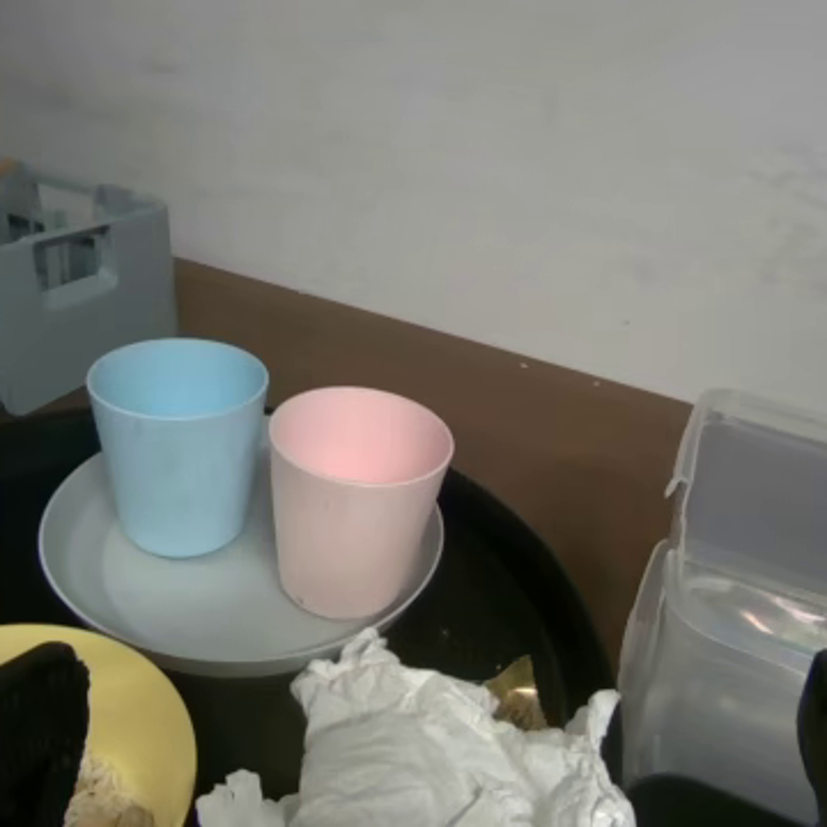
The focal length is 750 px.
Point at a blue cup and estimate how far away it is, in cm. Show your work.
Location: (178, 389)
Opposite edges: (178, 338), (178, 557)
Span in pixels = 557 − 338 = 219 px
Physical span ≈ 10.2 cm
Distance = focal length × physical span ÷ span in pixels = 750 × 10.2 ÷ 219 = 34.9 cm
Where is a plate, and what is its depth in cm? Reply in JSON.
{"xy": [141, 736], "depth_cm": 23.6}
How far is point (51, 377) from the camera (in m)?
0.463
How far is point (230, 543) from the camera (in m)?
0.371
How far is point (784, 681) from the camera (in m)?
0.221
